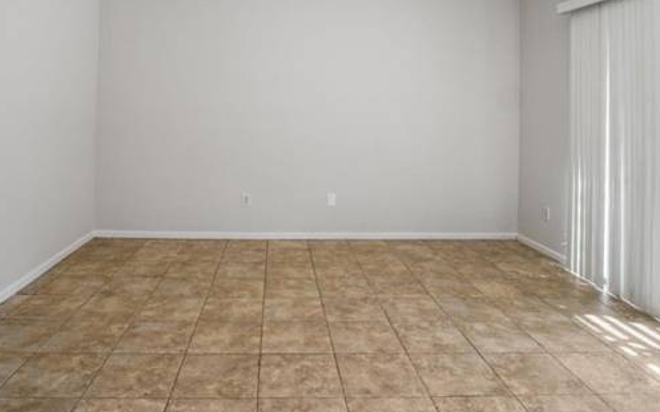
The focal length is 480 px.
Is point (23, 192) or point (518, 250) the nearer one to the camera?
point (23, 192)

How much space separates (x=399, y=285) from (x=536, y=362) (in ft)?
4.00

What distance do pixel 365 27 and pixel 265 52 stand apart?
103 cm

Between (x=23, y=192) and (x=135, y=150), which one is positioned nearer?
(x=23, y=192)

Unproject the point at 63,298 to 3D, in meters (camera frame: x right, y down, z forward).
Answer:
(-1.79, 0.61, 3.17)

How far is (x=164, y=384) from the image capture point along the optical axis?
2.24m

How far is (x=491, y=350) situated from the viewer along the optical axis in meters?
2.71

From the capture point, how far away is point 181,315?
2.99m

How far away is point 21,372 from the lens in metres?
2.28

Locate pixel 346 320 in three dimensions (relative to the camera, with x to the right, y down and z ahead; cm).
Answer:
(9, 69, 301)

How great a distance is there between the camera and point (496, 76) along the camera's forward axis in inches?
190

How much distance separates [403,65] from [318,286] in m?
2.46

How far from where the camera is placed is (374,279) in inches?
148

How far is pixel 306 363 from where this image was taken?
2481 mm

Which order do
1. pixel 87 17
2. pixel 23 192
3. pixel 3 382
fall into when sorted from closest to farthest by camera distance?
pixel 3 382 → pixel 23 192 → pixel 87 17

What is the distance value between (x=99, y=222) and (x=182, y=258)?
1.16 metres

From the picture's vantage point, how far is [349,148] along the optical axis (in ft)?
15.7

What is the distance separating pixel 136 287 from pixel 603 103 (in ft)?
12.0

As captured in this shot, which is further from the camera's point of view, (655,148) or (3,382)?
(655,148)

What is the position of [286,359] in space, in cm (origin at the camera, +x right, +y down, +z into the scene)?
(-23, 77, 251)

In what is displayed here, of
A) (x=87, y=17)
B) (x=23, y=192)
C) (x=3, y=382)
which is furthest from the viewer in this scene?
(x=87, y=17)

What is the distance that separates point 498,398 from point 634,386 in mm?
702

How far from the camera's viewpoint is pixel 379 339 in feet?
9.11
